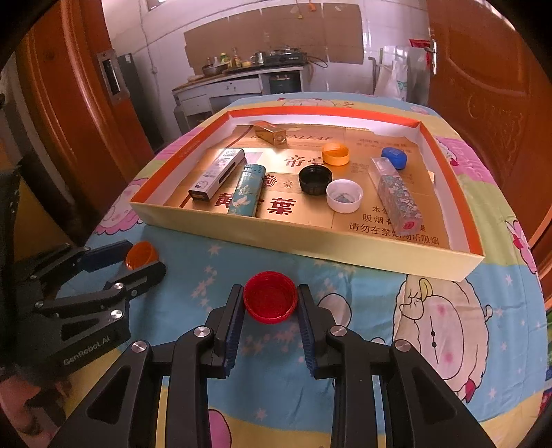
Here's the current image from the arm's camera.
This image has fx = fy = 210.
The counter near (221, 88) is how far from the spot at (412, 334) in cm?

~191.8 cm.

What's the range from the camera to the spot at (308, 260) in cm?

~14.2 cm.

Compute the depth of the counter near (221, 88) in camera coordinates. Measure in cm.

~142.3 cm.

In terms of distance from the camera, does the spot at (184, 129) exceed the spot at (412, 334)?

Yes.

